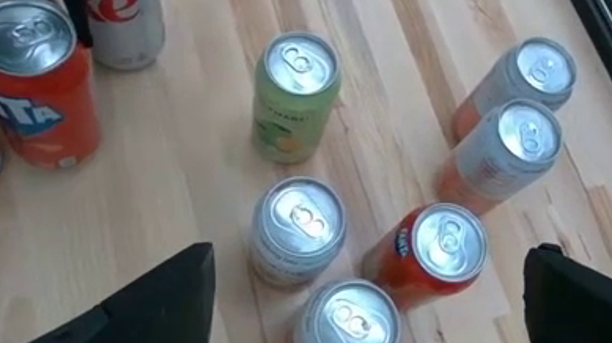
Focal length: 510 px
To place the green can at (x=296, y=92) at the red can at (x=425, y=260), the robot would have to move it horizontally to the right in the image.
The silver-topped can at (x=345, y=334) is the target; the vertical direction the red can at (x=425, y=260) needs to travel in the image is down.
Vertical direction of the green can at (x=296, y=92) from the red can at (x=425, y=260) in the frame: up
